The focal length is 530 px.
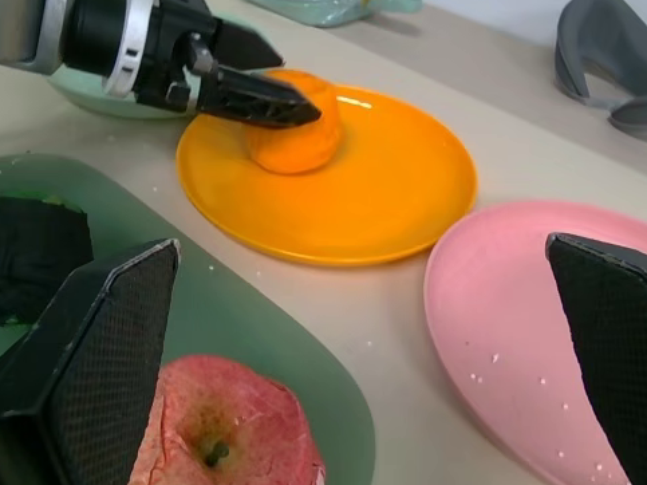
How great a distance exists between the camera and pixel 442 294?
0.931 ft

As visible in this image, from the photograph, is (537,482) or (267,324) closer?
(537,482)

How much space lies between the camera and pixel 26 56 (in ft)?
0.836

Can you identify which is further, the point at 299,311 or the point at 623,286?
the point at 299,311

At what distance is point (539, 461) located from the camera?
223 mm

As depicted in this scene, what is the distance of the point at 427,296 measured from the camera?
274mm

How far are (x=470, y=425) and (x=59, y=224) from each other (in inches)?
8.01

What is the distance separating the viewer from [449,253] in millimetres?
304

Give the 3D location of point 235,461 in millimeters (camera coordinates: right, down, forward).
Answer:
(-25, 62, 150)

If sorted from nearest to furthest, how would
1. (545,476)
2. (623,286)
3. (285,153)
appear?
(623,286)
(545,476)
(285,153)

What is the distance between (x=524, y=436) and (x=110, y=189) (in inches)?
10.54

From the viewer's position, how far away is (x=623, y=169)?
0.416 m

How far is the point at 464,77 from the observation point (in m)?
0.515

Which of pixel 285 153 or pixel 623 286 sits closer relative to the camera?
pixel 623 286

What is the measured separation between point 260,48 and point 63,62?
13.2 cm

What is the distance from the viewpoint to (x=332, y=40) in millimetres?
546

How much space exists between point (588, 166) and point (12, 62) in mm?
395

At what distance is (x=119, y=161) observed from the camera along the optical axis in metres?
0.356

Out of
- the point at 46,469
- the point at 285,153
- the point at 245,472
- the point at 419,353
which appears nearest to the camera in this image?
the point at 46,469

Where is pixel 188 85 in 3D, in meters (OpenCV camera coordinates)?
(-0.077, -0.090, 0.296)

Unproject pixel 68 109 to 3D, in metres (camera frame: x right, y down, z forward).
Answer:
(-0.196, -0.103, 0.396)

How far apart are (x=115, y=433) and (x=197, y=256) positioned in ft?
0.747

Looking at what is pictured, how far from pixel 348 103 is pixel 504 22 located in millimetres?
317
